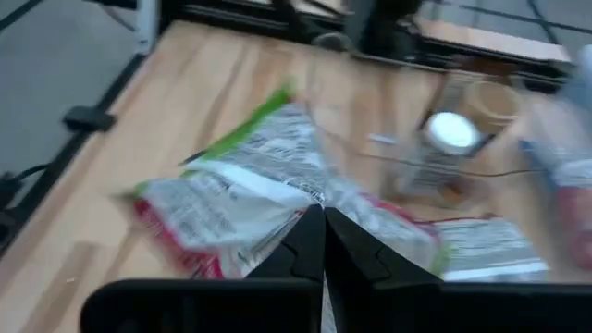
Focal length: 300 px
> depth from camera for pixel <379, 172>
No need to be exact.
0.39m
> At what distance from the camera does pixel <52, 208> appear? No need to be exact.
0.32m
> If you measured straight from pixel <396, 49> to pixel <486, 255> with a ruler, what would you get? No need to be exact.
0.36m
> Tell me the depth offset from pixel <511, 110> to pixel <396, 49>. No need to be exact.
0.20m
> What's the length of the vector from pixel <52, 208> to pixel <511, 110>? No need to be exact.
0.50m
> how far away is pixel <417, 146> from the camera in this shot
No need to be exact.
0.32m
> If I'm looking through this camera, how far away is pixel <486, 255>? No need to be exact.
0.30m
